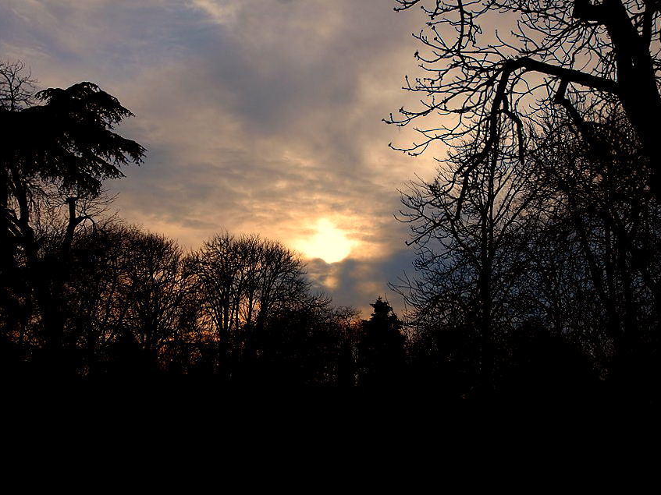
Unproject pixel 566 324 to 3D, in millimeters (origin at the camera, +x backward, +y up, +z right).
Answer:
(-8075, -1343, 4090)

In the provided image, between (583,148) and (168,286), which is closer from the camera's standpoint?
(583,148)

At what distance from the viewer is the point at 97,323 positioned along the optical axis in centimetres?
2532

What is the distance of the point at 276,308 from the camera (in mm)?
33431

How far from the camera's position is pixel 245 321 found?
33508 mm

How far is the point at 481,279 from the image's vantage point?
7.72 metres

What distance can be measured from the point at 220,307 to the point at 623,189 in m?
29.5

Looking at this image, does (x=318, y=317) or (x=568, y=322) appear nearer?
(x=568, y=322)

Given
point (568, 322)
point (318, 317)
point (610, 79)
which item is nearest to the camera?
point (610, 79)

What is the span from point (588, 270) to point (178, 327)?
25.4 meters

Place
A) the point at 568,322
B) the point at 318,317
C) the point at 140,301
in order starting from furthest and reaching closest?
the point at 318,317 > the point at 140,301 > the point at 568,322

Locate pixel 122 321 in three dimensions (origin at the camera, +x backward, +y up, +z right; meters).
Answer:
(-26.29, -4.17, -11.66)

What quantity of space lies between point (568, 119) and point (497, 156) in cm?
159

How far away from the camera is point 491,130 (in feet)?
18.5

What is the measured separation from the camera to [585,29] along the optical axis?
5.55 m

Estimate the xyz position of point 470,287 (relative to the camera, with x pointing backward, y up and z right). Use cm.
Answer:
(-1141, -98, 344)

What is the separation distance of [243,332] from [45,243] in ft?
46.8

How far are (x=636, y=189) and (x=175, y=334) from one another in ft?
87.0

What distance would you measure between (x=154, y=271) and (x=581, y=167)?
89.6 ft

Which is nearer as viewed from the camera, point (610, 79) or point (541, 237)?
point (610, 79)

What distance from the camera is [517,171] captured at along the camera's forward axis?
6.47 meters

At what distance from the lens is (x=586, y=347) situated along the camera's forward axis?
8851mm

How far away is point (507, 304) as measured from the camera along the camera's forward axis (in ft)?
38.4
